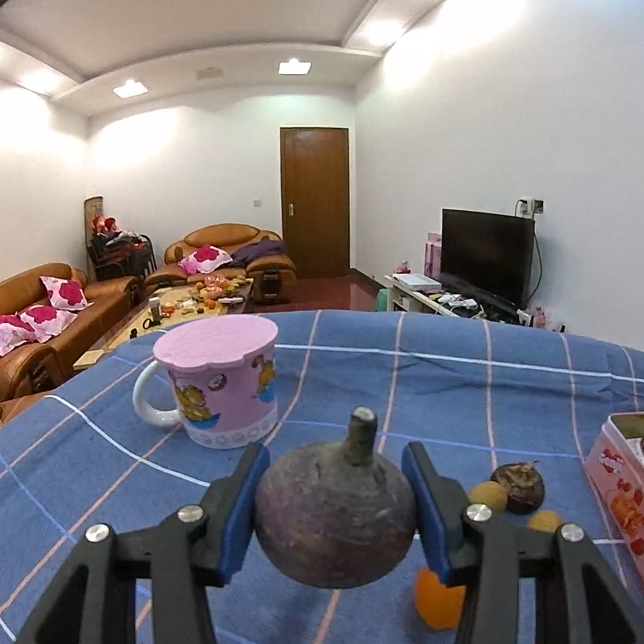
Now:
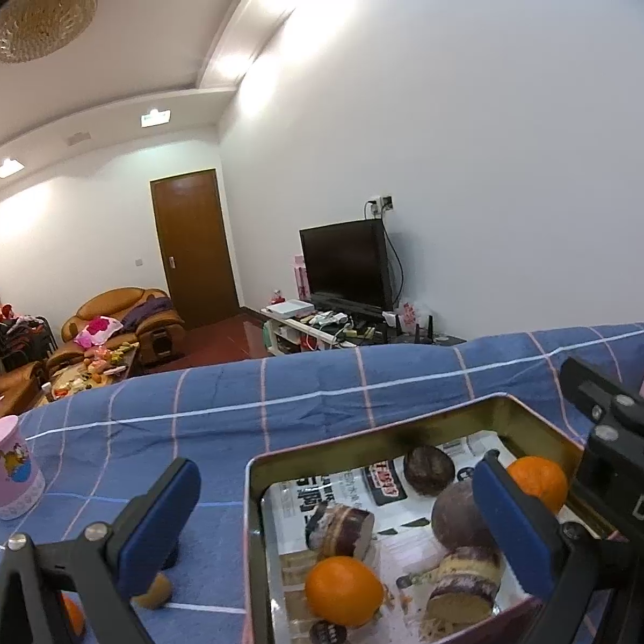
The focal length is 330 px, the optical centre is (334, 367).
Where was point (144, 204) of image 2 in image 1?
[271, 148]
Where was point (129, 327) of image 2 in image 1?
[239, 263]
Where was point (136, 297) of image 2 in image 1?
[250, 236]
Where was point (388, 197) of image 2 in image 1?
[539, 201]
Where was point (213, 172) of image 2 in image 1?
[346, 132]
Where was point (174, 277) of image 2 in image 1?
[290, 224]
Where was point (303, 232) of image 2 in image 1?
[446, 212]
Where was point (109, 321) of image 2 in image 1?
[219, 252]
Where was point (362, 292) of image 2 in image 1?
[496, 285]
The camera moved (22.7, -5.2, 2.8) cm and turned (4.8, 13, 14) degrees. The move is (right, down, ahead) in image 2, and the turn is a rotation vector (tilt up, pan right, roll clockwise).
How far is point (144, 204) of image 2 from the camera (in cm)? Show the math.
Match in image 1: (271, 148)
Lens distortion: too large to triangulate
Depth by eye ≈ 324.8 cm
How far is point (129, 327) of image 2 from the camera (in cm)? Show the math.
Match in image 1: (239, 263)
Lens distortion: too large to triangulate
Depth by eye ≈ 284.7 cm
